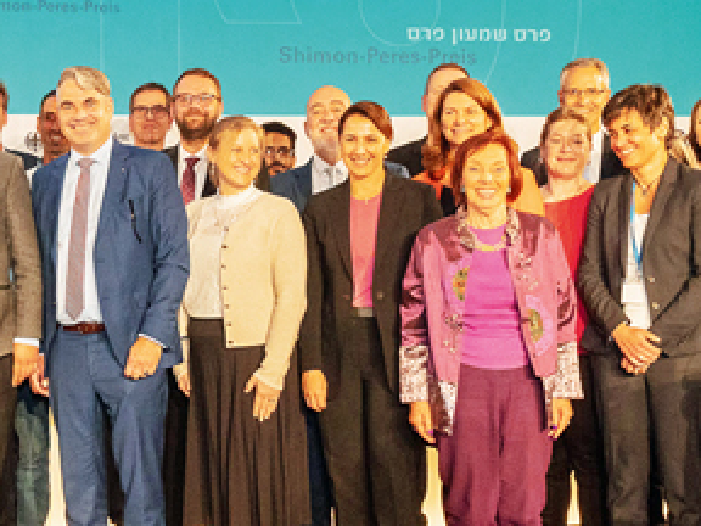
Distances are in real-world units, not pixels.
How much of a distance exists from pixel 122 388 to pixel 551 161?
64.4 inches

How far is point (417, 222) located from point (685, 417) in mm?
1023

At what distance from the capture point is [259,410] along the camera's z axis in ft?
13.2

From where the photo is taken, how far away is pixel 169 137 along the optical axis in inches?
253

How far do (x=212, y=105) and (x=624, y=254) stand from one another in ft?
5.36

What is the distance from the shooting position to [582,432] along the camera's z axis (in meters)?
4.42

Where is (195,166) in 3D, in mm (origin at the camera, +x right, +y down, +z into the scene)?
(-582, -364, 4863)

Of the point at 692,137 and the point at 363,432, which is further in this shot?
the point at 692,137

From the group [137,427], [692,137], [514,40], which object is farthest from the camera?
[514,40]

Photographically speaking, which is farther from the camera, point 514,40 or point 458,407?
point 514,40

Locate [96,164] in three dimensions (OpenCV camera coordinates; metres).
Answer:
(-0.79, -0.31, 3.97)

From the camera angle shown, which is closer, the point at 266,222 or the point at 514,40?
the point at 266,222

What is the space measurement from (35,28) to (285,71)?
1261 mm

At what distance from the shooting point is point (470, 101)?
458 cm

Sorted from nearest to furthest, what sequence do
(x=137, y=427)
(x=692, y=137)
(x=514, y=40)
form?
(x=137, y=427) < (x=692, y=137) < (x=514, y=40)

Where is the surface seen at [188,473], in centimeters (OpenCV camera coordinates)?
(-51, 66, 406)

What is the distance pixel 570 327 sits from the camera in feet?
13.2

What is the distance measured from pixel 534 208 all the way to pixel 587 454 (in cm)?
83

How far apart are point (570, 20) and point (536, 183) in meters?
2.48

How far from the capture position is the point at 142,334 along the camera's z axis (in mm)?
3858

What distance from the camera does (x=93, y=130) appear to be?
3934 millimetres

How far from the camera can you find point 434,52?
6.65m

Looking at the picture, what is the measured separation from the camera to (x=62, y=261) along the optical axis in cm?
390
